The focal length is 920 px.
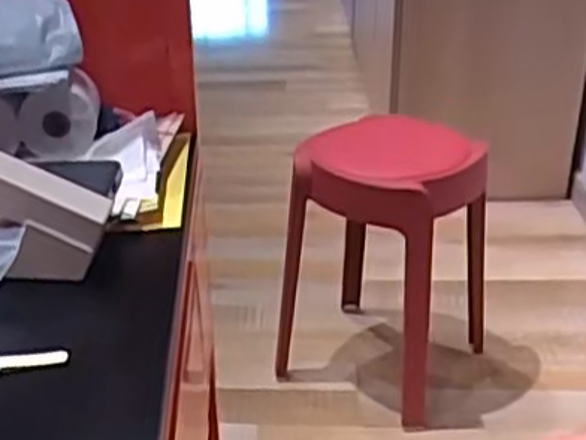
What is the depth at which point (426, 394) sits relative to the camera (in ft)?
5.176

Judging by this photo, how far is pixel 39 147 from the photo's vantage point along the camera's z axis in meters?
0.657

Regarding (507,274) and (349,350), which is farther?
(507,274)

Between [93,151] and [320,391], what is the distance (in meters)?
1.004

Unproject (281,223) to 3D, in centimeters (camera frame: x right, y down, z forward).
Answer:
(-2.6, 0.8, 204.0)

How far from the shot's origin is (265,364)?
162.3cm

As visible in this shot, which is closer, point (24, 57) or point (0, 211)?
point (0, 211)

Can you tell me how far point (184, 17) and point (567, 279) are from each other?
1237 millimetres

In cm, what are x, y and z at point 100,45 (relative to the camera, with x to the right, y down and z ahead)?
(-16.4, -15.0, 77.9)

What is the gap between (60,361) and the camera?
48.4 cm

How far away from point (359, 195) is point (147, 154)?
0.736 metres

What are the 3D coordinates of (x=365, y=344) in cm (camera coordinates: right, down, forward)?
(12.8, 22.5, 167.7)

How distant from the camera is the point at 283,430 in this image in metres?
1.500

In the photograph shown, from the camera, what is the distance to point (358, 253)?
1644 mm

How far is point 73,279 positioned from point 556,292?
137.9 centimetres

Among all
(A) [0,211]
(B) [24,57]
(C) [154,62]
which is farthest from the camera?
(C) [154,62]

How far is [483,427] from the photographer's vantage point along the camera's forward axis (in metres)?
1.519

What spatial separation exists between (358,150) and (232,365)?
1.524ft

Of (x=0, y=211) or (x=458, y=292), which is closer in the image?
(x=0, y=211)

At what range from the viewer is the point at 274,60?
262.0 centimetres

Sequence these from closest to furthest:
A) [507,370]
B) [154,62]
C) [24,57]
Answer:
[24,57] < [154,62] < [507,370]

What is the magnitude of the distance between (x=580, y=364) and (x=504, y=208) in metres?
0.487

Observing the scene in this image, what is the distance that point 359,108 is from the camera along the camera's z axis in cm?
243.9
